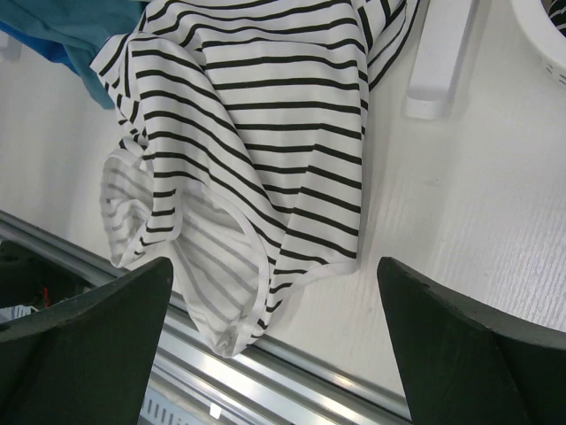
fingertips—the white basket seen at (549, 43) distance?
Roughly 6.8 in.
